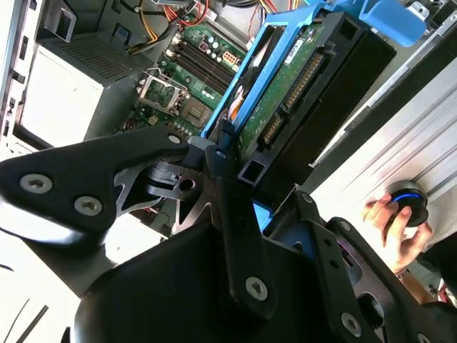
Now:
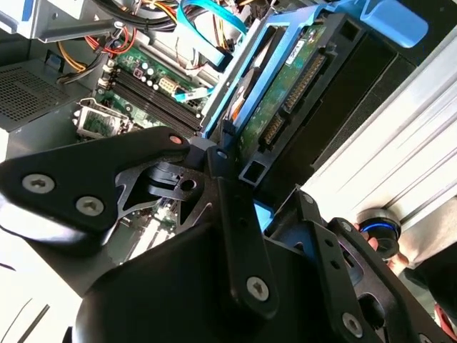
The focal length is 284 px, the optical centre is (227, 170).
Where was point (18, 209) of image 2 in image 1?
on the gripper
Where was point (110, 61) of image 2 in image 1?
[177, 35]
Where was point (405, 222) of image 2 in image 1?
[430, 195]
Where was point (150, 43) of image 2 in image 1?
[216, 20]
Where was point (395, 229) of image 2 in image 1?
[424, 199]
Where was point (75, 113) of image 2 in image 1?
[140, 82]
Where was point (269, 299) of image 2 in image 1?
on the gripper
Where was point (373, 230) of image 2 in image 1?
[404, 200]
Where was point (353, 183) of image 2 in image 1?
[387, 156]
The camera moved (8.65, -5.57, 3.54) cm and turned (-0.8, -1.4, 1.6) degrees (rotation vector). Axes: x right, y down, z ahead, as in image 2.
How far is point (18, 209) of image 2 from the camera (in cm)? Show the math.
Match in image 1: it moves with the camera, so can't triangulate
Estimated depth ≈ 6.1 cm
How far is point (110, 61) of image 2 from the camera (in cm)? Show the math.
Match in image 1: (177, 35)
Lens distortion: small
Corrected for the turn = (177, 35) rotated by (0.8, 1.4, -1.6) degrees = (180, 32)
Shift in x = 180 - 110 = 70 px
Pixels from centre = 180 - 227 = -47 px
Depth = (focal length * move right - pixels from centre * move ahead) / shift = (284 * 8.65 - (-47) * 3.54) / 70 = (2456.6 - (-166.38)) / 70 = 2622.98 / 70 = 37.5 cm
